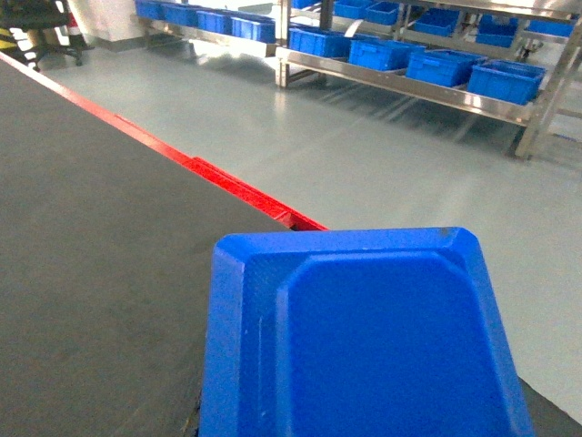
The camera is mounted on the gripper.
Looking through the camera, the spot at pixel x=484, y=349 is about 6.4 cm away.
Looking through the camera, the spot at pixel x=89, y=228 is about 48.3 cm away.
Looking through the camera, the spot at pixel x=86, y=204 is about 52.7 cm away.
